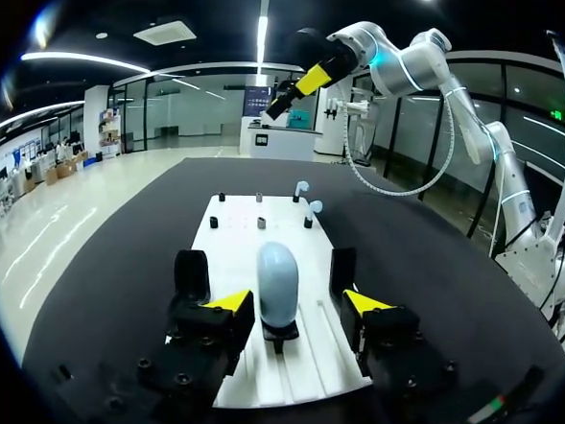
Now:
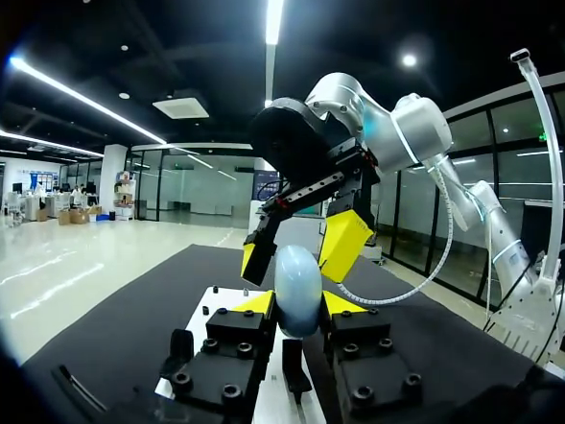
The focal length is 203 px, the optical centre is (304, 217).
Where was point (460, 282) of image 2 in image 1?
[452, 218]
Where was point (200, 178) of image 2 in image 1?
[187, 101]
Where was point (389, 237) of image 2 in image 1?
[384, 160]
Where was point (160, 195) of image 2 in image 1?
[147, 124]
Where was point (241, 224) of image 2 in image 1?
[231, 142]
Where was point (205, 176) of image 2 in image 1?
[193, 98]
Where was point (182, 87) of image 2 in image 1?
[167, 13]
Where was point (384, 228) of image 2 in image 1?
[378, 151]
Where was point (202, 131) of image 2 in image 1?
[189, 54]
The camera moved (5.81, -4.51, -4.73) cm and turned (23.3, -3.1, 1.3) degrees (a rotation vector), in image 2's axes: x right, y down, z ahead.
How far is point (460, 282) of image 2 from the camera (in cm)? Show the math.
Match in image 1: (452, 218)
Lens distortion: too large to triangulate
Depth ≈ 188.6 cm
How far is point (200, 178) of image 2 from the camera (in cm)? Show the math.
Match in image 1: (187, 101)
Lens distortion: too large to triangulate
Depth ≈ 451.6 cm
